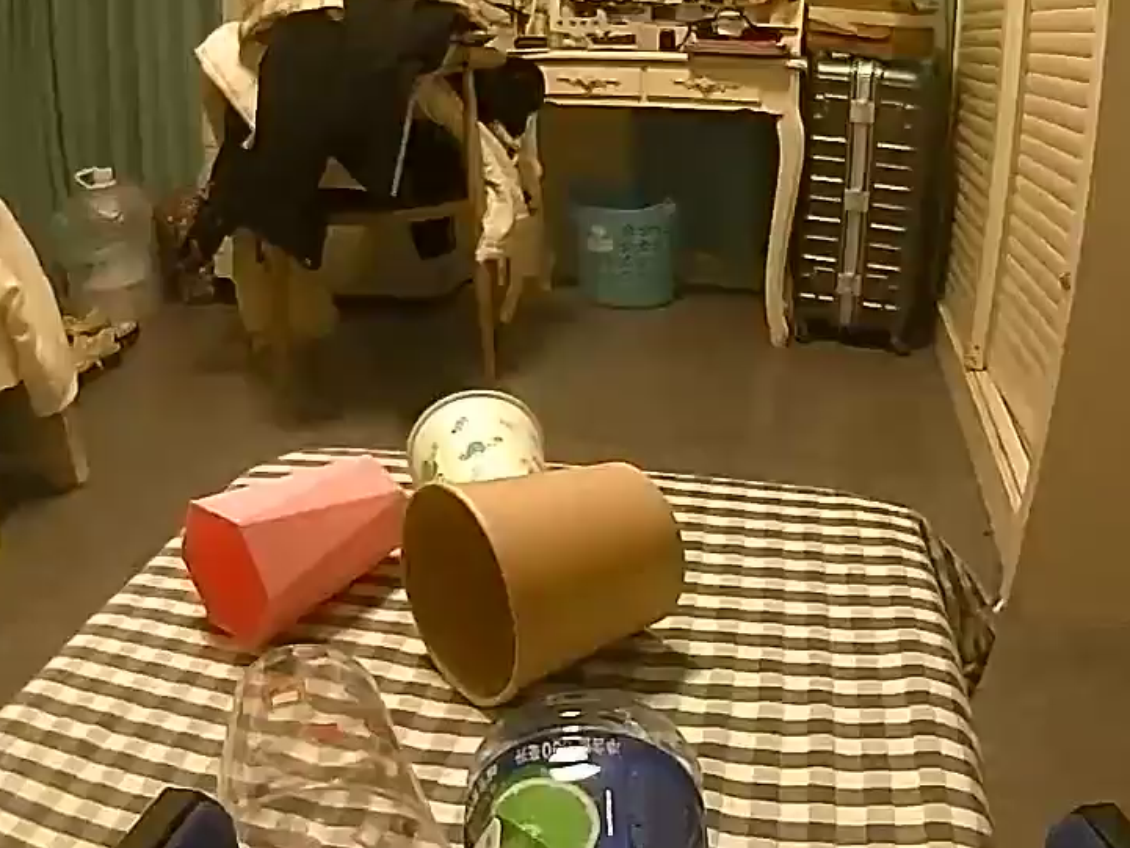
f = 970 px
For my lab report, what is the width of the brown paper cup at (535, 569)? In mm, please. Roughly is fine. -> 73
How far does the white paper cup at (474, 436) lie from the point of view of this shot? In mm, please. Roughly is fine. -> 453
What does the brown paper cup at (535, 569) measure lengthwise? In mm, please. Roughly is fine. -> 115
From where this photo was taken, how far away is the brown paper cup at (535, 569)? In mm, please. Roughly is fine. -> 344
